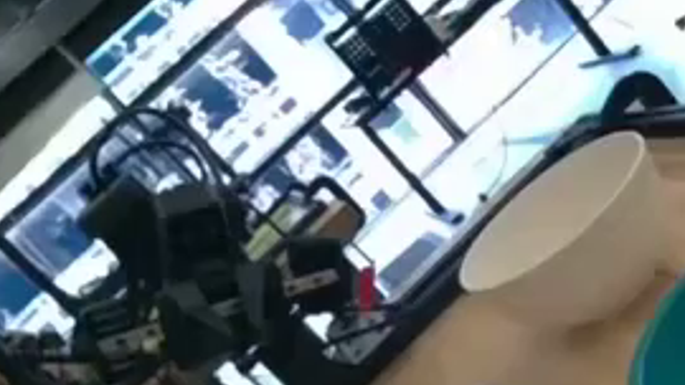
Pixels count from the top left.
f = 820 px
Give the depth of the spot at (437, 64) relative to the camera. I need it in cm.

Approx. 414.5cm

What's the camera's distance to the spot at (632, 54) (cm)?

Approx. 427.7cm

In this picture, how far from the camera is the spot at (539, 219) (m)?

Approx. 0.606m

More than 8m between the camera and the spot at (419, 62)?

No

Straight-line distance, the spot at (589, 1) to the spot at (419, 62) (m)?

Approx. 0.920m

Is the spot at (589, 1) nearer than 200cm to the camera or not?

No

